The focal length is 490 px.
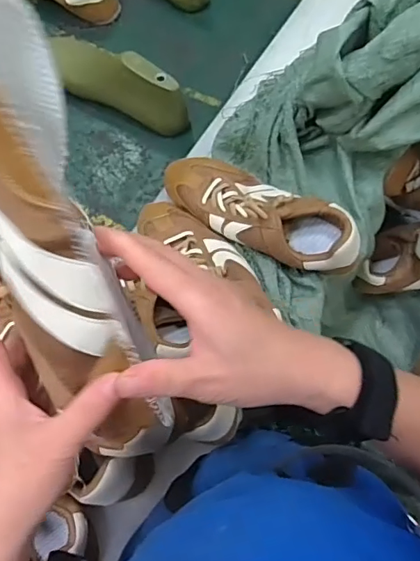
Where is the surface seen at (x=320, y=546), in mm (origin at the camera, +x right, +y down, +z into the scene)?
(48, 116, 215)

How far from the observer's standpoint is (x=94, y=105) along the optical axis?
75.7 cm

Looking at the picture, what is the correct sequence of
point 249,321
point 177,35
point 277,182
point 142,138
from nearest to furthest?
1. point 249,321
2. point 277,182
3. point 142,138
4. point 177,35

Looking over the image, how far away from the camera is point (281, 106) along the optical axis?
61.3 centimetres

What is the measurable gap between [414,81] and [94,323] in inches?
19.16

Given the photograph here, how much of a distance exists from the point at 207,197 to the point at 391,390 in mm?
377

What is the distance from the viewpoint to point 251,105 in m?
0.63

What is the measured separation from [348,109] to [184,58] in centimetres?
35.4

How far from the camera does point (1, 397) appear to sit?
27.1cm

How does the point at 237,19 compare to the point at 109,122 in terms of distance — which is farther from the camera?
the point at 237,19

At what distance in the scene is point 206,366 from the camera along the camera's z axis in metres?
0.26

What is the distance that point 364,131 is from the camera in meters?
0.59

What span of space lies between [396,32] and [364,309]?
0.47 metres

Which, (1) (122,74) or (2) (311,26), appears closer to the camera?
(1) (122,74)

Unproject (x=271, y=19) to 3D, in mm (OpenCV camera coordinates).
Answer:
(102, -435, 835)

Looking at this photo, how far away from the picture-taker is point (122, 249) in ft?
0.89

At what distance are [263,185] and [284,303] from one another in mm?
164

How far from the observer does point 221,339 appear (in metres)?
0.26

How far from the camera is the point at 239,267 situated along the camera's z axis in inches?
22.32

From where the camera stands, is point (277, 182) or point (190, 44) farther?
point (190, 44)

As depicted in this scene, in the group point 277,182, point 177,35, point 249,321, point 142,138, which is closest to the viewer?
point 249,321

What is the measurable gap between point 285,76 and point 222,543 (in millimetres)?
542

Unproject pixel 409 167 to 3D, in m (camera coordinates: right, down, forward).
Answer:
(0.295, -0.167, 0.744)
